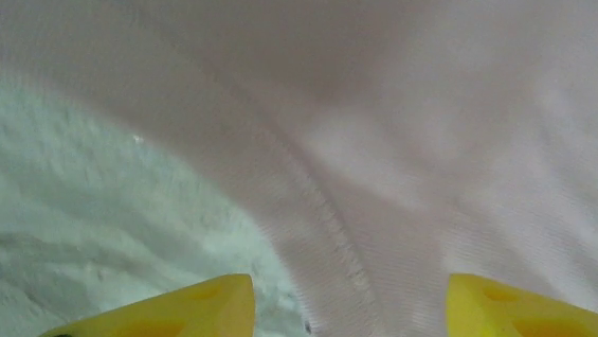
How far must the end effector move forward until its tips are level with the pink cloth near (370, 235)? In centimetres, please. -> ~5.4 centimeters
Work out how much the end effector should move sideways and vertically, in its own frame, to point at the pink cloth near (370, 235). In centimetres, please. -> right 0.8 centimeters / down 2.5 centimeters
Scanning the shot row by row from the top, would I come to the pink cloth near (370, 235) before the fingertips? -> yes
